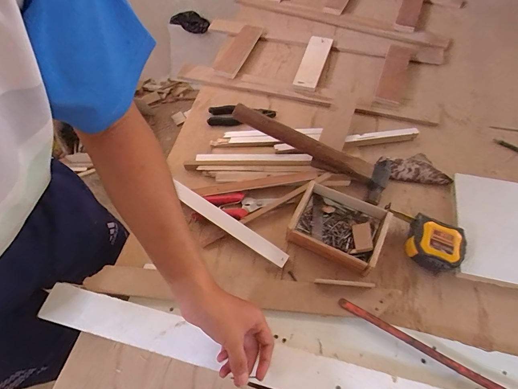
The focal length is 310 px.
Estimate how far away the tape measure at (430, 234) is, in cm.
50.1
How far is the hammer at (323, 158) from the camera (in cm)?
57.2
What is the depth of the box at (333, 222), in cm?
51.6
